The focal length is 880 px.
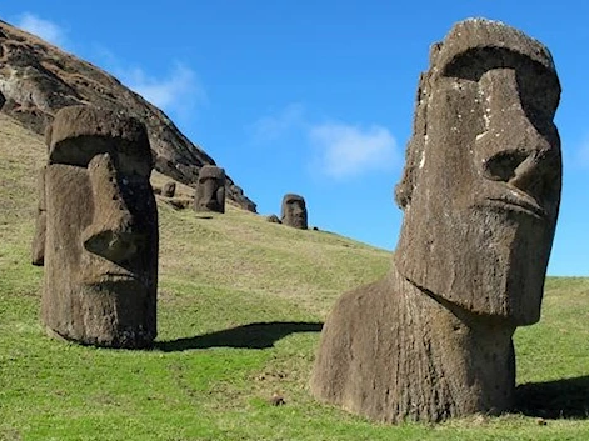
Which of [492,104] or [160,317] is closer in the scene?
[492,104]

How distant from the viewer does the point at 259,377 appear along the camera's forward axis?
1390cm

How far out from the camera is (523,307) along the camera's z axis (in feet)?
34.0

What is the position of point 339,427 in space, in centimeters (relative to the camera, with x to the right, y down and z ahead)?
(52, 239, 1014)

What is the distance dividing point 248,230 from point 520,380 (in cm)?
2842

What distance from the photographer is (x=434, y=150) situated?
10.9 metres

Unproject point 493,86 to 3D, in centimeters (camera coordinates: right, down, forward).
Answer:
(245, -165, 1081)

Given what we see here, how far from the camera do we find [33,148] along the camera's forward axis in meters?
46.4

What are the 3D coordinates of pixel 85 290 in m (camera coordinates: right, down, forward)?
(-3.80, 1.27, 16.12)

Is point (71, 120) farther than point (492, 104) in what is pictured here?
Yes

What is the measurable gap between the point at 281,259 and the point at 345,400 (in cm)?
2190

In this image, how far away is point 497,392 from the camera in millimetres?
10876

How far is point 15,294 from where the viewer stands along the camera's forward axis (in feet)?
69.2

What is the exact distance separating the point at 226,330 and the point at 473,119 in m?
10.4

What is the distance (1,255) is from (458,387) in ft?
65.3

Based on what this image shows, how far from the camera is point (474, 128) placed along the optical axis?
10.7 m

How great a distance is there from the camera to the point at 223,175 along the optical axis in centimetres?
4940

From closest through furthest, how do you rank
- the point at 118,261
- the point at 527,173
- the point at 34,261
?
1. the point at 527,173
2. the point at 118,261
3. the point at 34,261

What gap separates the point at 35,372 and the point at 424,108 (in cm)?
711

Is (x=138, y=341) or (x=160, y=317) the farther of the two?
(x=160, y=317)

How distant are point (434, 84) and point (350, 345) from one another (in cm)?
354

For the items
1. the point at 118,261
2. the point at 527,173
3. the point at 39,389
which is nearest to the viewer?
the point at 527,173

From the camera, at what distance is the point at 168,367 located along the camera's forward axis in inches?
579
